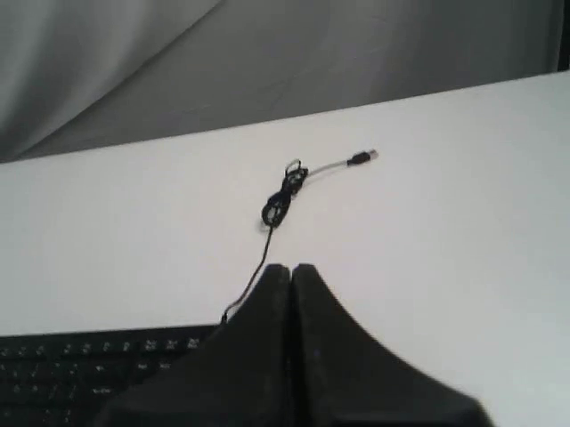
Compute the lateral displacement of the keyboard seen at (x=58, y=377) from the center of the fingertips. Round it. Answer: 0.19 meters to the left
In the wrist camera, up or down from the end effector centerline, how far is the keyboard? Round it. Answer: 0.19 meters down
How far ahead of the fingertips, in the direction they point, is the keyboard? Round it. Answer: 0.19 meters
